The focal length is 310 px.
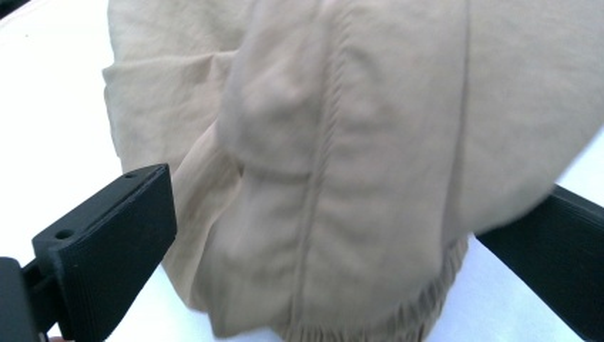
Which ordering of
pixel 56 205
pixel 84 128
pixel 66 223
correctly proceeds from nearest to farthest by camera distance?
pixel 66 223
pixel 56 205
pixel 84 128

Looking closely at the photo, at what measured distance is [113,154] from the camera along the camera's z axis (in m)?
0.203

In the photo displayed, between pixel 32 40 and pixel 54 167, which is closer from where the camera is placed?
pixel 54 167

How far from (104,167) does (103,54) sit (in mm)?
115

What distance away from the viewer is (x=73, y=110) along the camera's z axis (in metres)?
0.225

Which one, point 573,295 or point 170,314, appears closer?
point 573,295

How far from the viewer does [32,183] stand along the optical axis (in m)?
0.196

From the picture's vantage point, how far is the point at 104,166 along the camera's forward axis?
0.198m

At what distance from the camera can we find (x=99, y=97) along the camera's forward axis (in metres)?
0.229

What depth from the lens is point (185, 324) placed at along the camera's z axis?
15.1 centimetres

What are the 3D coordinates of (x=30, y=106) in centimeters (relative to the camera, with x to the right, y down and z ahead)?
(-20.5, -4.9, 23.1)

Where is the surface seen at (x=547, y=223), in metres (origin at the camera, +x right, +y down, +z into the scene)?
(0.058, 0.012, 0.073)

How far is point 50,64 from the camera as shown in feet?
0.832

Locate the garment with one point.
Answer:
[342,143]

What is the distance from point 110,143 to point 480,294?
0.776 feet

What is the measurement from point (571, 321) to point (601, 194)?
0.454 feet

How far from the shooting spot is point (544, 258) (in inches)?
2.90

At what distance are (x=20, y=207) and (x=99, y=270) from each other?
181 millimetres
